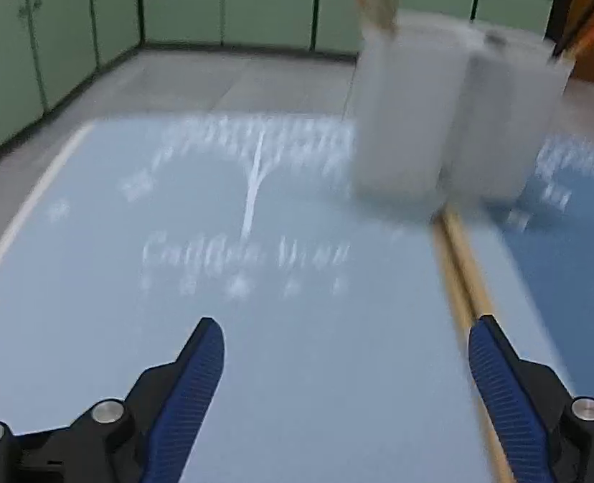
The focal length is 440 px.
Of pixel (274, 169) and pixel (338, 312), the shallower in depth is pixel (338, 312).
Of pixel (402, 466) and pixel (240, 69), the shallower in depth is pixel (402, 466).
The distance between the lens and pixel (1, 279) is 0.241 meters.
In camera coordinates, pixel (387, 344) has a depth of 0.223 meters.
